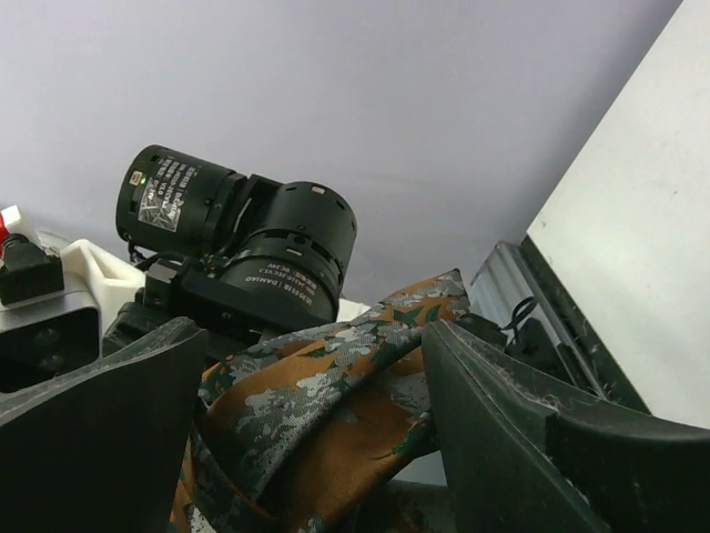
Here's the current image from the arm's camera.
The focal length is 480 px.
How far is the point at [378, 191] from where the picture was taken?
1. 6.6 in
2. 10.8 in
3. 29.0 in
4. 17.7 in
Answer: 3
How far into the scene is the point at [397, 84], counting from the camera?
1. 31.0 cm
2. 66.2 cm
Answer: 2
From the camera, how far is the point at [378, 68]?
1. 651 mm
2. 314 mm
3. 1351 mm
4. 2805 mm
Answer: 1
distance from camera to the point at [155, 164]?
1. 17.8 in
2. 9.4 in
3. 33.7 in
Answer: 2
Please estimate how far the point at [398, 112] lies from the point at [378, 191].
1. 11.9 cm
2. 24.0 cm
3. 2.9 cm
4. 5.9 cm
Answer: 1
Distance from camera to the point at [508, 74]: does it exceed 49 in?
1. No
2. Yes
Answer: 1
